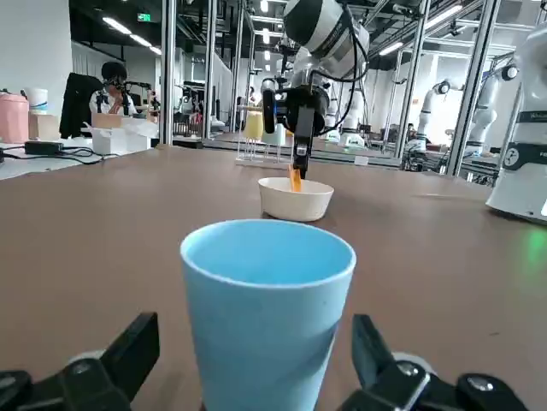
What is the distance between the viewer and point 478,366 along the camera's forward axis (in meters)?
0.214

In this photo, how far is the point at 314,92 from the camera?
60.3 centimetres

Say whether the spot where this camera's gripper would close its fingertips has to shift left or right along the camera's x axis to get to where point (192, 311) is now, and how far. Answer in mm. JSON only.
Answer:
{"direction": "left", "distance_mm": 26}

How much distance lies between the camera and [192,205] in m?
0.521

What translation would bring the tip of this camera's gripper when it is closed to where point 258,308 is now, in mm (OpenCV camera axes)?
(2, -15, -36)

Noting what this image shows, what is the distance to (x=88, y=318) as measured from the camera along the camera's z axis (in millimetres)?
222

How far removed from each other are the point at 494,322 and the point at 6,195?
0.612 metres

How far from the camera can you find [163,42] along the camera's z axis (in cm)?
121.9

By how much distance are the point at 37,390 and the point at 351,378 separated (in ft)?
0.509

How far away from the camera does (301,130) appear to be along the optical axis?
573 mm

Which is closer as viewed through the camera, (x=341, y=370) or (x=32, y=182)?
(x=341, y=370)

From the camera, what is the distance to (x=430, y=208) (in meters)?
0.670

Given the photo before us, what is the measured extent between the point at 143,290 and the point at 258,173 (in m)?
0.666

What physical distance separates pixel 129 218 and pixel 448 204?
65.5 centimetres

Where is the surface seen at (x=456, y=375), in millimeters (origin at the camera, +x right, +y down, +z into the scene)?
(112, 102, 203)

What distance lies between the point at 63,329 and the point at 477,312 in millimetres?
317

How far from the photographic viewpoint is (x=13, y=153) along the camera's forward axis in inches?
33.23

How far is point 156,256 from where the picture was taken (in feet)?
1.078

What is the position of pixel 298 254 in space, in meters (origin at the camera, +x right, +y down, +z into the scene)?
(0.013, 0.024, 0.180)

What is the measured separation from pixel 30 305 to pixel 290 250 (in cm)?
19.1

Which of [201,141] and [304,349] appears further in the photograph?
[201,141]

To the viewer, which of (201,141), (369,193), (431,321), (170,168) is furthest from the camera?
(201,141)

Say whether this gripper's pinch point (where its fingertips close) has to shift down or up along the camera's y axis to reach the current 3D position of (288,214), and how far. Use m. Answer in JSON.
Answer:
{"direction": "up", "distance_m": 0.044}

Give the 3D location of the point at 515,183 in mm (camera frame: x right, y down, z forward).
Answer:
(480, -53, 655)

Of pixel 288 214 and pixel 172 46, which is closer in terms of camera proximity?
pixel 288 214

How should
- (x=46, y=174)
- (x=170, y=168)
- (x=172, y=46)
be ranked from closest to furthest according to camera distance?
(x=46, y=174)
(x=170, y=168)
(x=172, y=46)

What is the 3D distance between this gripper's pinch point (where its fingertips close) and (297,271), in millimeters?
35
